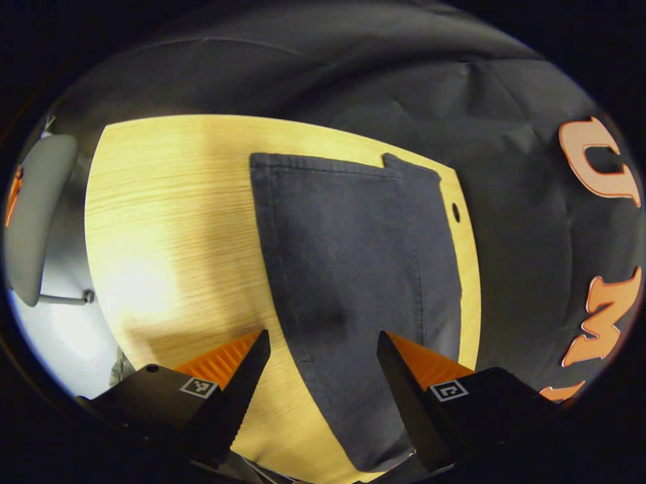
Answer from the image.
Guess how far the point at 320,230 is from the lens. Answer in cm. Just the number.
20.6
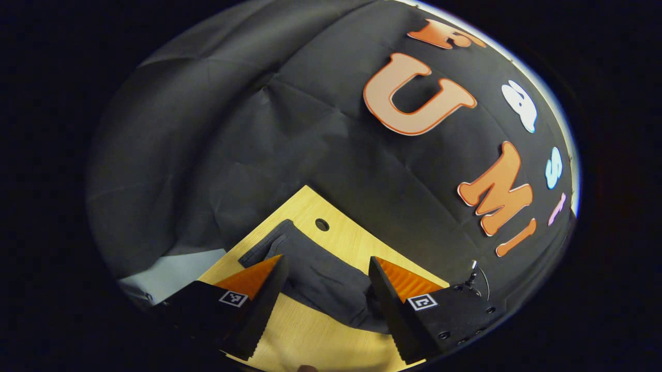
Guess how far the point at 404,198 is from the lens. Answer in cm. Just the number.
57.3
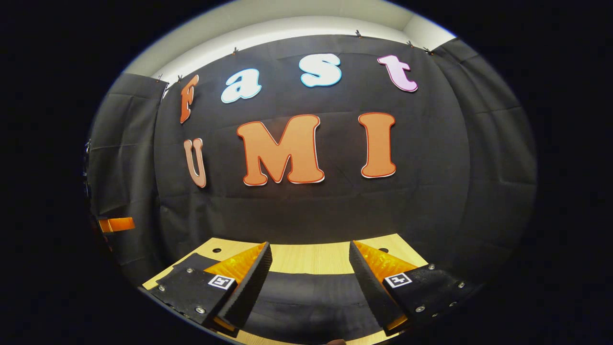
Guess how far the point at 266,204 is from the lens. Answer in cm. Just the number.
68.0
